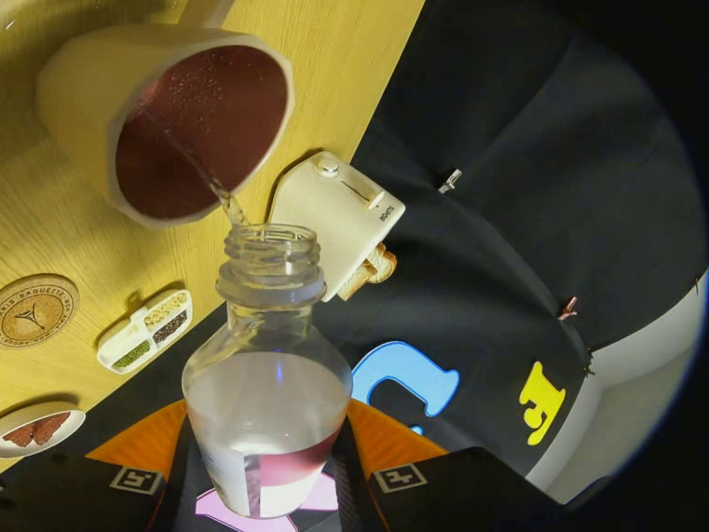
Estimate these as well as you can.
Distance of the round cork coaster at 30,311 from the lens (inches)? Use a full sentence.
The round cork coaster at 30,311 appears at a camera distance of 5.2 inches.
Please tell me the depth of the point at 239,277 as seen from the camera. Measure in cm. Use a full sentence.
In this image, the depth of the point at 239,277 is roughly 8.5 centimetres.
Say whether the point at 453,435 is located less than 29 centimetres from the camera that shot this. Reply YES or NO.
NO
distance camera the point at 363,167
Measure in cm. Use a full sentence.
The point at 363,167 has a depth from the camera of 106.9 centimetres.
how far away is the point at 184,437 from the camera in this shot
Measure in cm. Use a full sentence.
Along the camera's viewing axis, the point at 184,437 is 8.2 centimetres out.
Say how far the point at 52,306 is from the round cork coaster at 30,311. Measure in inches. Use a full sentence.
In the real scene, the point at 52,306 and the round cork coaster at 30,311 are separated by 0.9 inches, point to point.
